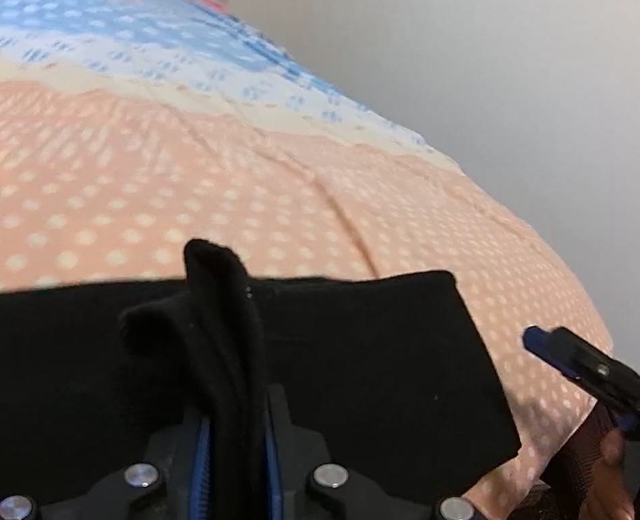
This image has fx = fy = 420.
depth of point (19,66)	29.4 centimetres
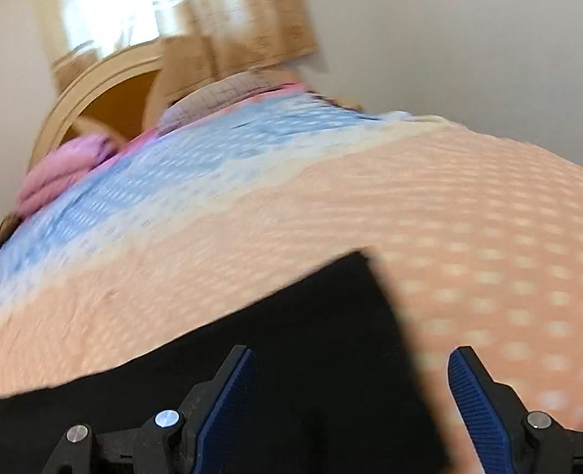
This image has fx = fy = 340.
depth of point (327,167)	44.7 centimetres
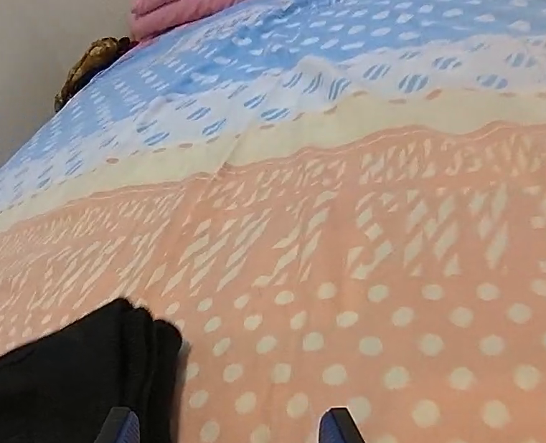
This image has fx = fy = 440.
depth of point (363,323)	18.2 centimetres
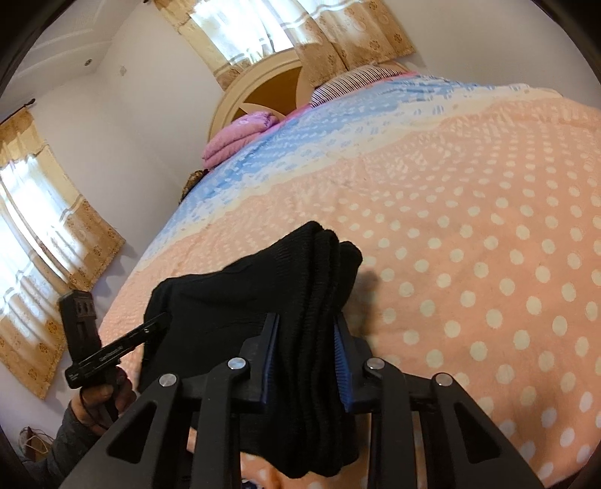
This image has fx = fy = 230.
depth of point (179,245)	59.5 centimetres
